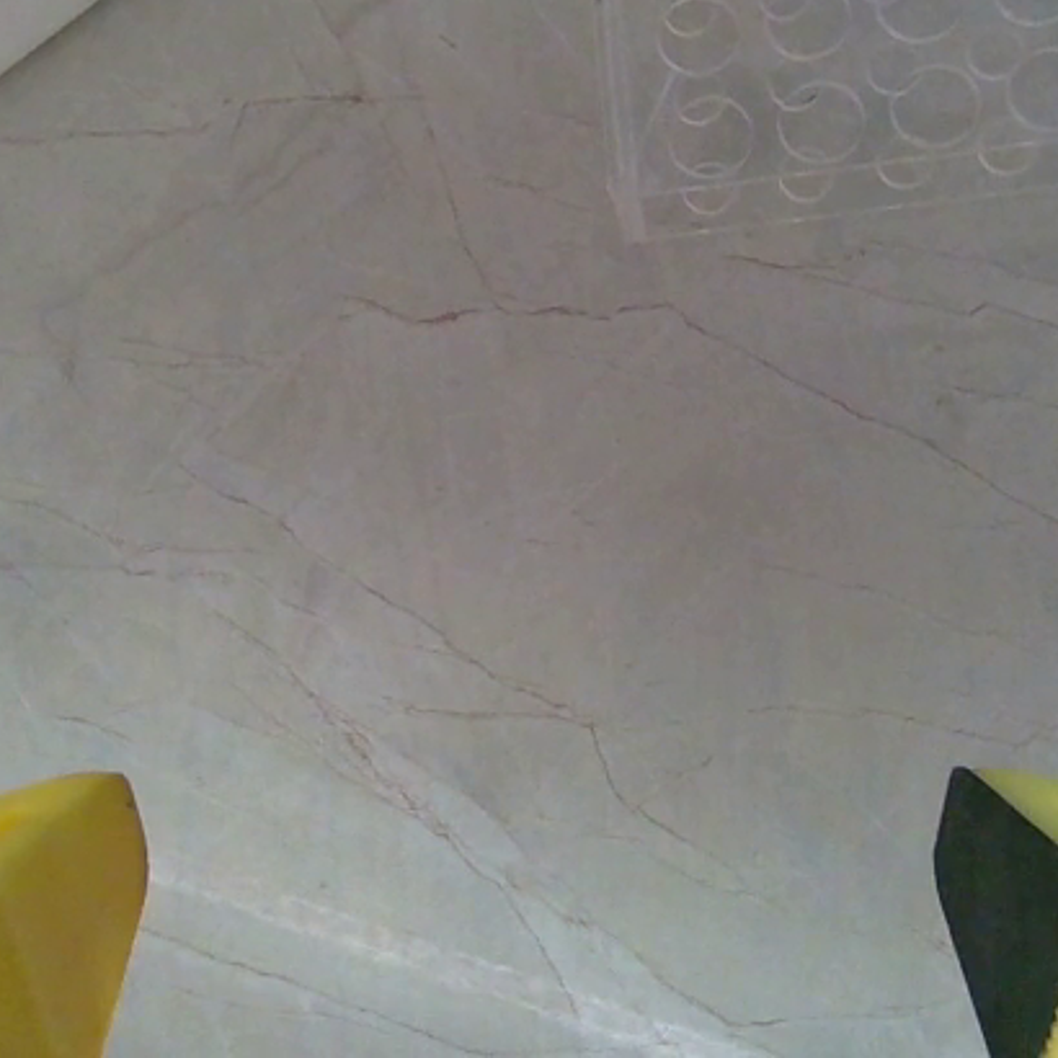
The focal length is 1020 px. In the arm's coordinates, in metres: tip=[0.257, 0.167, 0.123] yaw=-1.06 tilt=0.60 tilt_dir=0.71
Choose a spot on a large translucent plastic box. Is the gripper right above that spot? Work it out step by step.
Large translucent plastic box: pixel (860, 14)
Where the gripper would land: (615, 687)
Offset right in the image ≈ 0.054 m
Offset up in the image ≈ 0.135 m
Image right, in the arm's axes = (cos(yaw), sin(yaw)) = (cos(-1.06), sin(-1.06)) = (0.489, -0.872)
Image up, in the arm's axes = (-sin(yaw), cos(yaw)) = (0.872, 0.489)
Move = offset right × image right + offset up × image up = 0.054 × (0.489, -0.872) + 0.135 × (0.872, 0.489) = (0.144, 0.019) m
Target = tip + move = (0.257, 0.167) + (0.144, 0.019) = (0.401, 0.186) m
Length of the move = √(0.144² + 0.019²) = 0.145 m
Lined up (within 0.02 m)? 0.145 ≥ 0.02, so no
